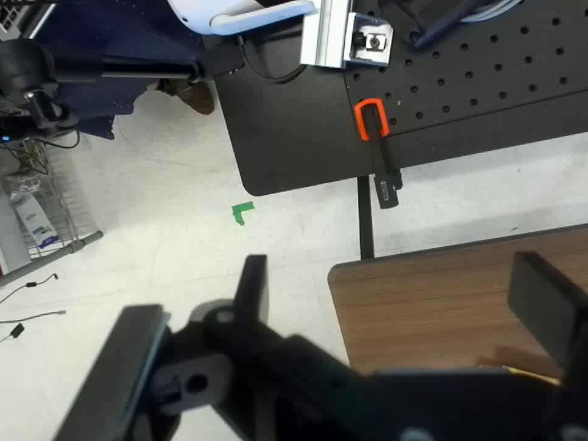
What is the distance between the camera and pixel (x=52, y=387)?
approximately 195.4 cm
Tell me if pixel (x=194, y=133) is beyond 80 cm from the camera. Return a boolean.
true
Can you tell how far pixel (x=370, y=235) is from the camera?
approximately 115.1 cm
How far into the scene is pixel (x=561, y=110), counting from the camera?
approximately 41.4 cm
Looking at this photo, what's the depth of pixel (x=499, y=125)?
approximately 43.2 cm
